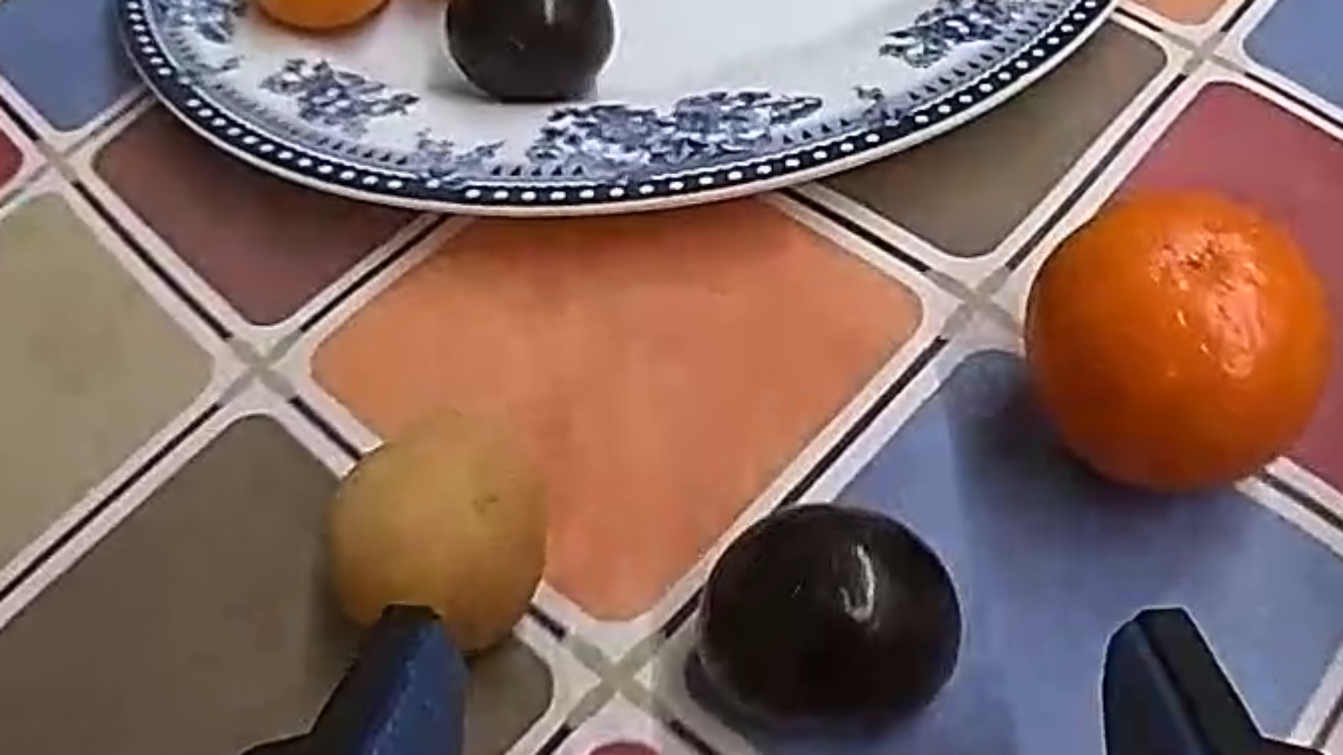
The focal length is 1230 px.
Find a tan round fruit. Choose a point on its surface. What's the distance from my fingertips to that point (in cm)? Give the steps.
Where the fingertips would meet: at (781, 637), depth ≈ 13.1 cm
Tan round fruit: at (436, 524), depth ≈ 13.3 cm
Forward = object depth − fingertip depth = 13.3 − 13.1 = 0.2 cm
Right of the fingertips ≈ -3.9 cm
Down from the fingertips ≈ -1.1 cm
Distance = √(forward² + right² + down²) = √(0.2² + (-3.9)² + (-1.1)²) = 4.1 cm
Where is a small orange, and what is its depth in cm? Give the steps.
Location: (1180, 324)
Edges: (1105, 209), (1250, 470)
Apparent span = √((1250 − 1105)² + (470 − 209)²) = 299 px
Actual span ≈ 3.7 cm
Distance from the camera = focal length × actual span / apparent span = 1230 × 3.7 / 299 = 15.2 cm
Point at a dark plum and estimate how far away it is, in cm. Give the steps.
Location: (836, 614)
Edges: (702, 612), (960, 612)
Apparent span = 960 − 702 = 258 px
Actual span ≈ 2.8 cm
Distance from the camera = focal length × actual span / apparent span = 1230 × 2.8 / 258 = 13.3 cm
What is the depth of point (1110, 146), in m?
0.20
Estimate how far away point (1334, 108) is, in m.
0.21
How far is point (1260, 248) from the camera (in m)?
0.14
